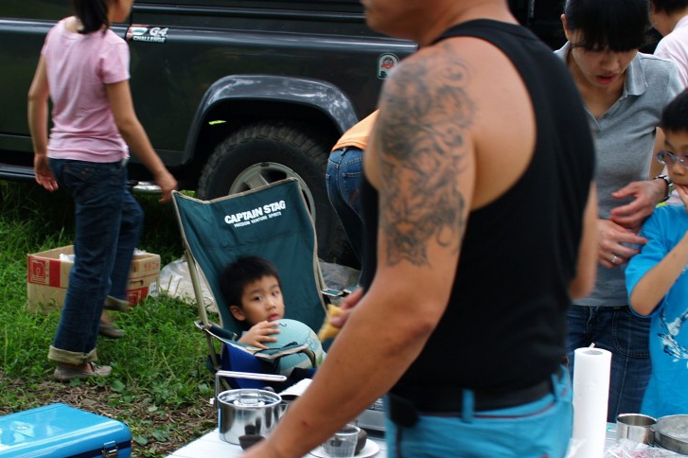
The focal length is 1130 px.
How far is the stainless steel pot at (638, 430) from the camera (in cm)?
295.7
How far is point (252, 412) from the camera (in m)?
2.949
